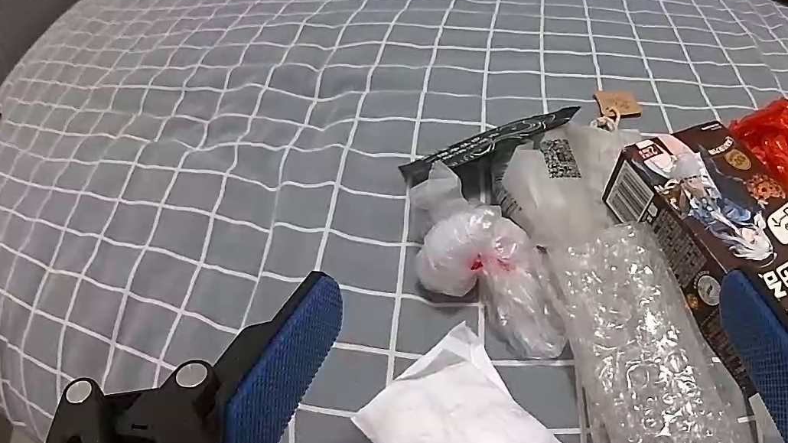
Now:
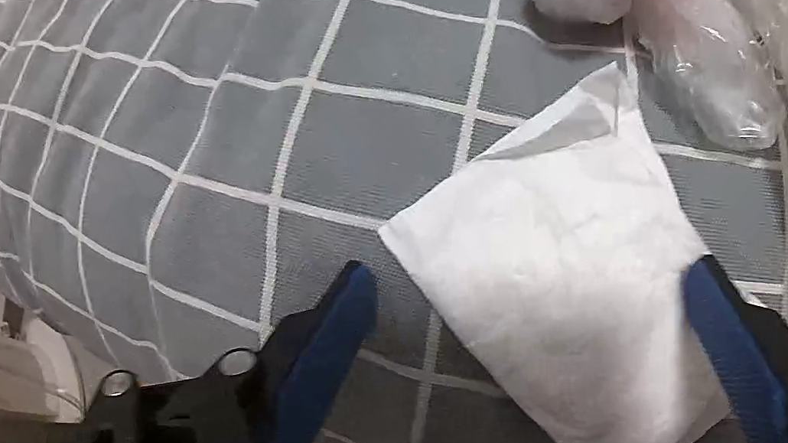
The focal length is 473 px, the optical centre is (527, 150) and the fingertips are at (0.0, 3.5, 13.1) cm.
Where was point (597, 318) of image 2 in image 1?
out of view
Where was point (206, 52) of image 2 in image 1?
[226, 310]
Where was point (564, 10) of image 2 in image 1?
[437, 290]
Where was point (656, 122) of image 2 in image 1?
[494, 347]
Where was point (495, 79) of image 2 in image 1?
[403, 333]
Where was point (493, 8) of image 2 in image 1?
[399, 286]
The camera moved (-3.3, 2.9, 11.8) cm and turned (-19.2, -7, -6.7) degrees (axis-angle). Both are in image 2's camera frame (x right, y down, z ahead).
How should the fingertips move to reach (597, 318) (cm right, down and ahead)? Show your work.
In image 1: out of view, so can't triangulate
Depth: about 11.2 cm
Right of the camera: about 1.7 cm
Down from the camera: about 4.2 cm
From the fingertips = (right, down, depth) - fingertips = (1.7, 4.2, 11.2) - (0.0, 3.5, 13.1) = (1.7, 0.7, -1.9) cm
If I closed now, would that point be between the fingertips? yes
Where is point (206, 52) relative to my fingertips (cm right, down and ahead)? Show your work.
In image 1: (226, 310)
Lens distortion: too large to triangulate
Depth: about 14.3 cm
Right of the camera: about -12.0 cm
Down from the camera: about -3.6 cm
From the fingertips = (right, down, depth) - fingertips = (-12.0, -3.6, 14.3) - (0.0, 3.5, 13.1) = (-12.0, -7.1, 1.2) cm
If I closed now, would that point be between the fingertips? no
